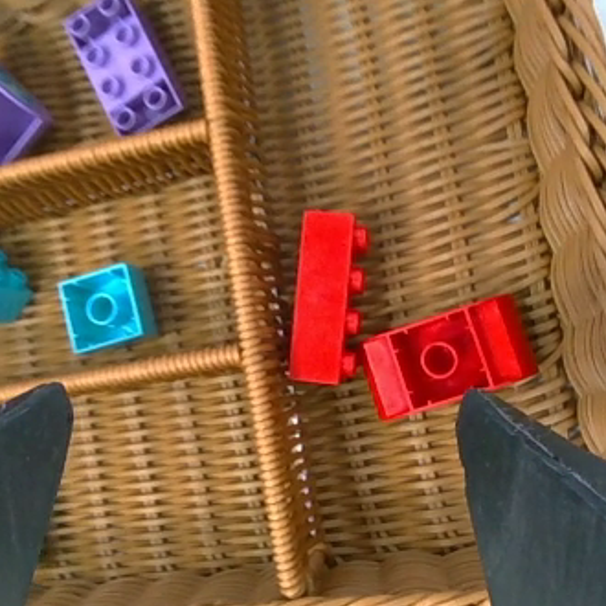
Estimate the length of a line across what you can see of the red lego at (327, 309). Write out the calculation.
Physical size ≈ 6.3 cm
Endpoints: (321, 383), (337, 213)
Size in the image = √((337 − 321)² + (383 − 213)²) = 171 px
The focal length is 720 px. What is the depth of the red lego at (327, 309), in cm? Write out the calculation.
Depth = focal length × physical size / size in the image = 720 × 6.3 / 171 = 26.5 cm
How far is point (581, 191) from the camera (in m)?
0.232
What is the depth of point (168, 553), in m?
0.318
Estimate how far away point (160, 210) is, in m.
0.324
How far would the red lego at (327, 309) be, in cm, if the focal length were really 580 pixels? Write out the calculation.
Depth = focal length × physical size / size in the image = 580 × 6.3 / 171 = 21.4 cm
